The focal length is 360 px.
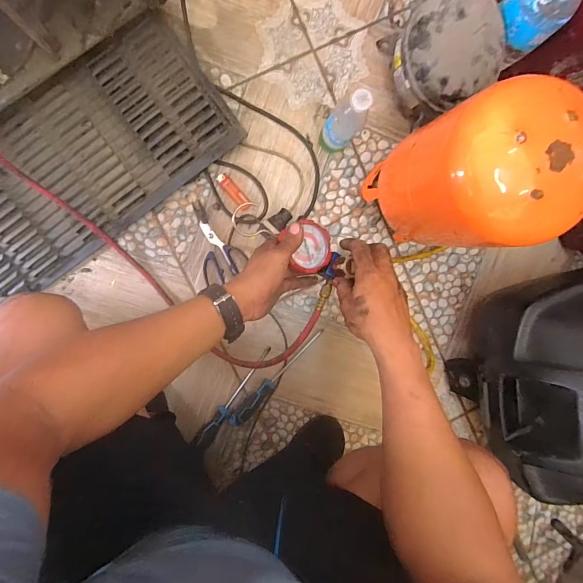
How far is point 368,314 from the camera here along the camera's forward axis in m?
0.415

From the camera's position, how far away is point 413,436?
37.4 centimetres

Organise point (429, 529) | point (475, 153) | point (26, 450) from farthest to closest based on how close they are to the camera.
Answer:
point (475, 153), point (429, 529), point (26, 450)

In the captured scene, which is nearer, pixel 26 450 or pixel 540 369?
pixel 26 450

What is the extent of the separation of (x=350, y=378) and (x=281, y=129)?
0.507 meters

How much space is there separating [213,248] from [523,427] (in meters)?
0.620

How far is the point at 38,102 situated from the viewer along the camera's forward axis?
23.62 inches

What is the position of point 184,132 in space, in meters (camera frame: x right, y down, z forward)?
(-0.189, -0.280, 0.627)

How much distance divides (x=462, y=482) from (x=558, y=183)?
311mm

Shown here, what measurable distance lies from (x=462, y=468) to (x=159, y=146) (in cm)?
64.0

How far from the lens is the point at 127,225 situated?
25.91 inches

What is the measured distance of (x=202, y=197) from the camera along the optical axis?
0.677 metres

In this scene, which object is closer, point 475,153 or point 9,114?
point 475,153

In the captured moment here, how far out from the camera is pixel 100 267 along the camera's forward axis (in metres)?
0.666

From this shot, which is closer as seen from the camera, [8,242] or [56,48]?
[56,48]

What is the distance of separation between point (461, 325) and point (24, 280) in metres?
0.850

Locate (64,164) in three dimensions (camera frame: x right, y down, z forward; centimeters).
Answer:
(-40.1, -22.5, 62.2)

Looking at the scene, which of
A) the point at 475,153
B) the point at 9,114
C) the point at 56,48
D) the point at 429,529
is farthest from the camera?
the point at 9,114

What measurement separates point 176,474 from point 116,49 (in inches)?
27.86

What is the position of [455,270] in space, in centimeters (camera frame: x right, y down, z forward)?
(33.5, -4.3, 75.8)

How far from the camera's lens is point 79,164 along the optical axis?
2.049 ft

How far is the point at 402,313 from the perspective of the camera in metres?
0.422

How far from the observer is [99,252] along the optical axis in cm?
66.2
